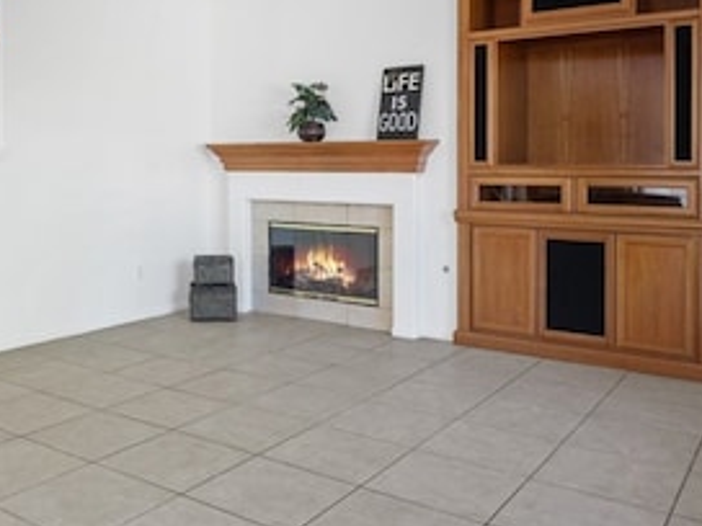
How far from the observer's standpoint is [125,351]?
4888mm

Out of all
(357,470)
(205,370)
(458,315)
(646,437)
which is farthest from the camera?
(458,315)

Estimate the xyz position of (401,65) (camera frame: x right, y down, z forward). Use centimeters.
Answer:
(35, -148, 551)

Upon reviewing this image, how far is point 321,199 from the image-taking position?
19.4ft

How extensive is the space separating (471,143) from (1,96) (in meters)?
3.21

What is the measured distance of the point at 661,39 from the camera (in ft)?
16.0

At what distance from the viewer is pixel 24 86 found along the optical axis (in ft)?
15.4

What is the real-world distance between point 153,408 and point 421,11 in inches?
133

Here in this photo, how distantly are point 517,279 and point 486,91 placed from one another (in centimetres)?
127

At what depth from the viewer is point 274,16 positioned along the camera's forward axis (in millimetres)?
6007

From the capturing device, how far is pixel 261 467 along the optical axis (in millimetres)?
3180

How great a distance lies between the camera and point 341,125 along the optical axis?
230 inches

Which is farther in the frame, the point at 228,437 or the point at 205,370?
the point at 205,370

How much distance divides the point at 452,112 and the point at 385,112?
492 mm

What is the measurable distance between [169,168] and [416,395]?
2.97 m

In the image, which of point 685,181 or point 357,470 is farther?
point 685,181

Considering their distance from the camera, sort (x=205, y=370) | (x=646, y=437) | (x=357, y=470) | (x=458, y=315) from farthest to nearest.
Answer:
1. (x=458, y=315)
2. (x=205, y=370)
3. (x=646, y=437)
4. (x=357, y=470)

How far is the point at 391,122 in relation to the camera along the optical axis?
5515 mm

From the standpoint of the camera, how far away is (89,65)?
5169mm

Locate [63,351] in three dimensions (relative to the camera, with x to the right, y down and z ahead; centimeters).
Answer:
(-192, 59, 483)

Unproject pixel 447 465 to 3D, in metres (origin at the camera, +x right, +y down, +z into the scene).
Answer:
(0.37, 0.81, 3.33)

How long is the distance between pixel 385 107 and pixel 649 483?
3131mm

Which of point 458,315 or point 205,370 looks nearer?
point 205,370
